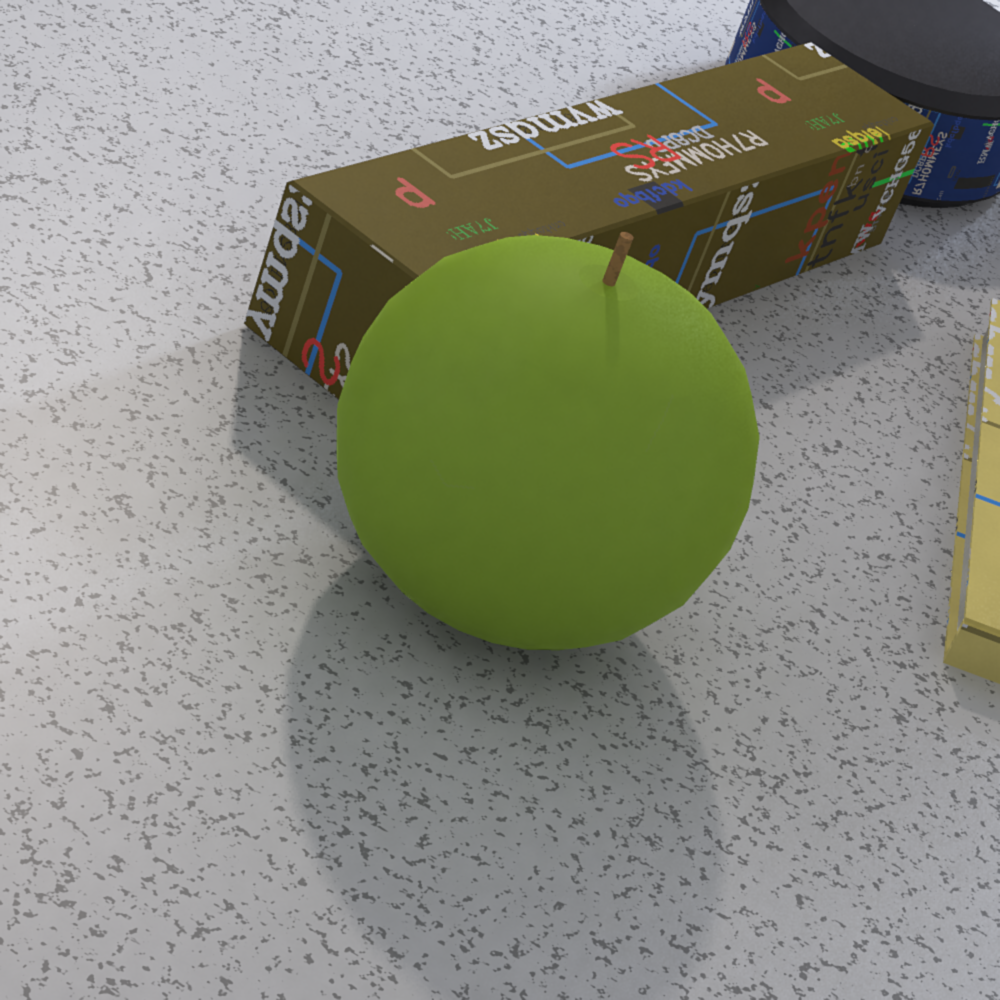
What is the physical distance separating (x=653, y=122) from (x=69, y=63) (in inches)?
5.53

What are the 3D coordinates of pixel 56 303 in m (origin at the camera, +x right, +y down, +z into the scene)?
(-0.092, -0.041, 0.586)

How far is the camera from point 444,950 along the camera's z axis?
466 mm

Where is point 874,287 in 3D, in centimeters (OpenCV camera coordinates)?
(9.4, -5.3, 70.5)

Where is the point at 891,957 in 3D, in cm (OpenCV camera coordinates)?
(7.0, 8.1, 50.0)

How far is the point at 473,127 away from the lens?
0.708 m

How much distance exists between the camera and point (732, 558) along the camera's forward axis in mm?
587

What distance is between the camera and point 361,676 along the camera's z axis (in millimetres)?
517

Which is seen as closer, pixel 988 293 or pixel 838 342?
pixel 838 342

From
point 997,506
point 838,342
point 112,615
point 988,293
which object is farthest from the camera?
point 988,293

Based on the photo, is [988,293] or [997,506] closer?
[997,506]

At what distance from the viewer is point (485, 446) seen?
493 millimetres

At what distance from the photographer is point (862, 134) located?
68.4cm

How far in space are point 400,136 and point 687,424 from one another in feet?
0.702

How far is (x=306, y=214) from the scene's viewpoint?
579 mm

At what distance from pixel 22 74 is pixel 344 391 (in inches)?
6.98

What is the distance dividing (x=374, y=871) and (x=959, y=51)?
36.1 centimetres

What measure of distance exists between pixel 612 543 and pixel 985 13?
1.103ft

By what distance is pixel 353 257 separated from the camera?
57.4 centimetres

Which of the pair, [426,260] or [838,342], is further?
[838,342]

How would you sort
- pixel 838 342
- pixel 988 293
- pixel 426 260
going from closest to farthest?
1. pixel 426 260
2. pixel 838 342
3. pixel 988 293

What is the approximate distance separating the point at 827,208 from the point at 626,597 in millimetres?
208

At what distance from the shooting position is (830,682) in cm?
56.2
